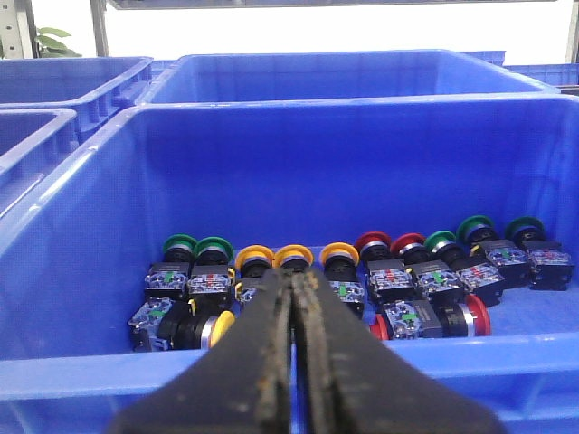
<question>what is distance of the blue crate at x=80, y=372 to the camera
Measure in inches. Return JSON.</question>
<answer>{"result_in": 5.5}</answer>
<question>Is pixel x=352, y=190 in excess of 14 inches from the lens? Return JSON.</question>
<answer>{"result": true}</answer>
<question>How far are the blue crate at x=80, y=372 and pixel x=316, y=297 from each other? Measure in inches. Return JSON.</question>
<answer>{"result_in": 3.4}</answer>
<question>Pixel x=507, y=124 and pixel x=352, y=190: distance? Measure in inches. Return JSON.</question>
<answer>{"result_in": 6.3}</answer>
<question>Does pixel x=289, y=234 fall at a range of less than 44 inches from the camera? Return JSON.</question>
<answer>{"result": true}</answer>
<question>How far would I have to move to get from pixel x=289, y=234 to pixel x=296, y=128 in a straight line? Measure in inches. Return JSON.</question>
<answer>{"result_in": 4.5}</answer>
